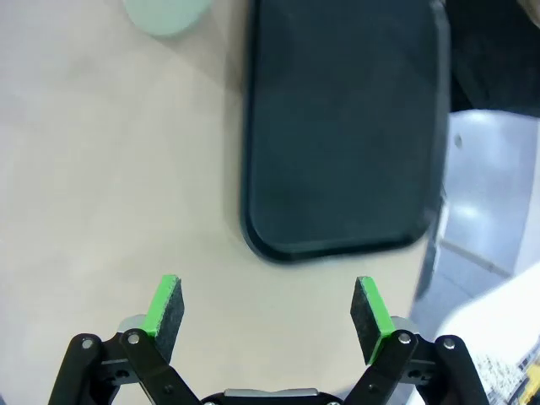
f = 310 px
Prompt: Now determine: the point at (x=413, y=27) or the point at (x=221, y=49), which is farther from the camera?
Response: The point at (x=413, y=27)

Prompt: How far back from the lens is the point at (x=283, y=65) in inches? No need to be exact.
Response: 10 inches

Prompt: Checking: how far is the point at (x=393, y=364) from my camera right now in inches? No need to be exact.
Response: 3 inches

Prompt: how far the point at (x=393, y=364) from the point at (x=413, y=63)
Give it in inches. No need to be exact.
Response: 13 inches

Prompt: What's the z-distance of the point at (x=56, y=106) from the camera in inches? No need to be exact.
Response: 8 inches

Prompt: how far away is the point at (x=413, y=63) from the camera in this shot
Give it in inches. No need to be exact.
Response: 12 inches

